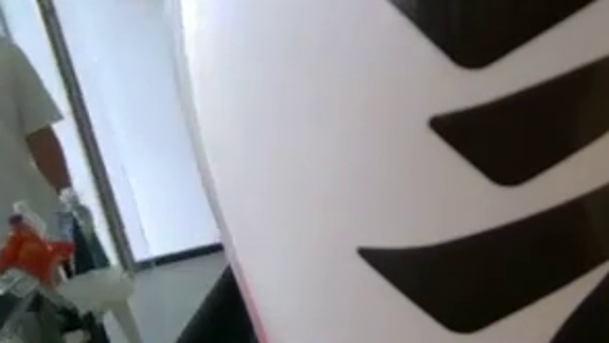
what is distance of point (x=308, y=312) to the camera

Roughly 6.5 centimeters from the viewpoint.

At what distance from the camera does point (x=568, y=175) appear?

5.2 centimeters.

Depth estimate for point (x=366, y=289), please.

Approximately 6.0 centimeters.

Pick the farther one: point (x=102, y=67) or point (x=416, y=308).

Point (x=102, y=67), by depth.

